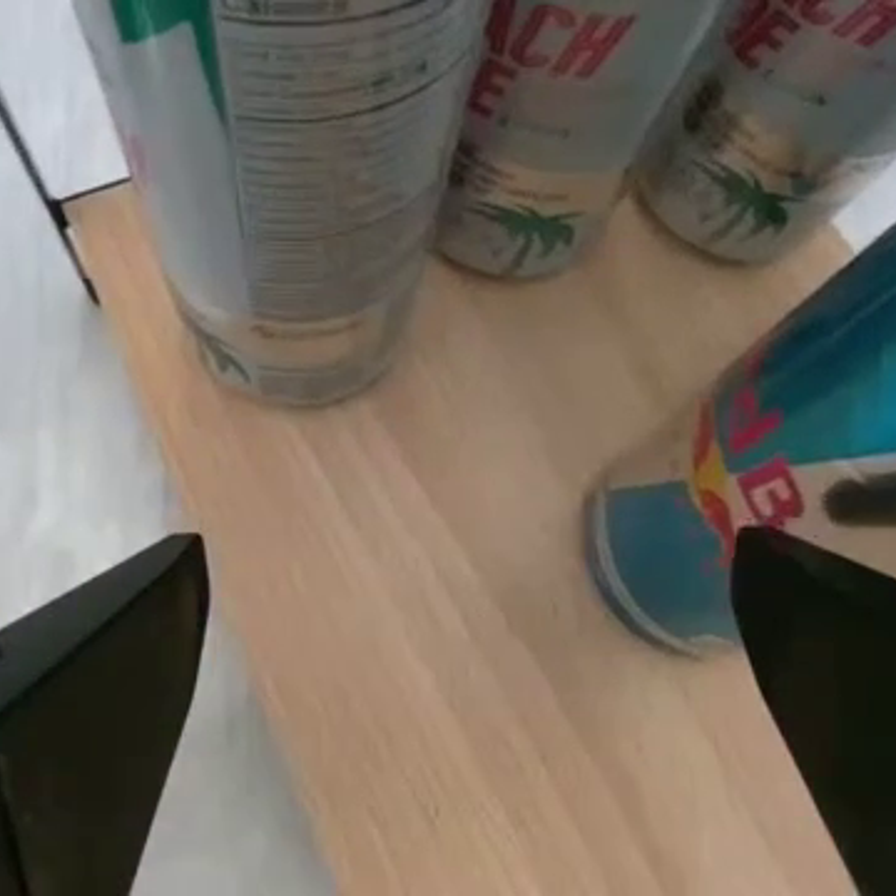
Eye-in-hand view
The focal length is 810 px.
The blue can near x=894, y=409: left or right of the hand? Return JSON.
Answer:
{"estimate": "right"}
